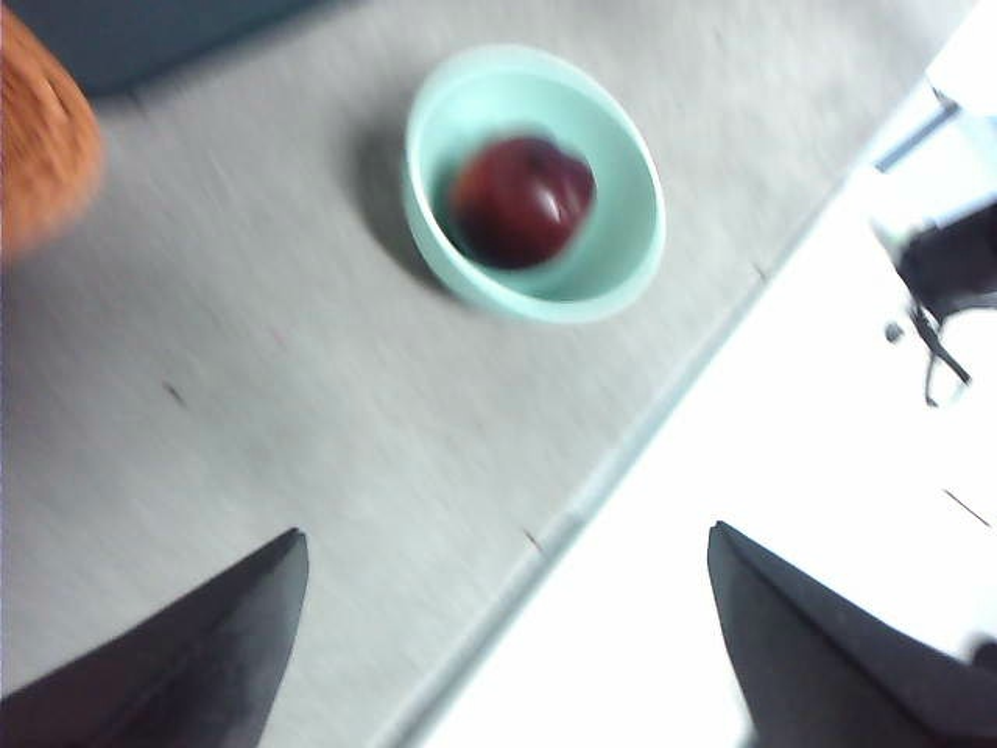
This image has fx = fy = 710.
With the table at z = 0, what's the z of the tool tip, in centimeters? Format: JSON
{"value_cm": 17.3}
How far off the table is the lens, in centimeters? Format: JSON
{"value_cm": 28.7}
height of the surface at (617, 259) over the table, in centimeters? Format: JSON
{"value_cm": 3.7}
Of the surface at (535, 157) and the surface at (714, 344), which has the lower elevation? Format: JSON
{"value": "surface at (714, 344)"}
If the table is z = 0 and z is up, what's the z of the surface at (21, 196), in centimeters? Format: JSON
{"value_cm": 6.3}
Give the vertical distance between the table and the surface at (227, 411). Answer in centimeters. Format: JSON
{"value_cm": 0.0}
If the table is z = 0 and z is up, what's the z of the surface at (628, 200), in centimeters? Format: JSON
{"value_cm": 4.1}
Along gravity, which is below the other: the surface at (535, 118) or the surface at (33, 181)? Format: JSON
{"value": "surface at (535, 118)"}
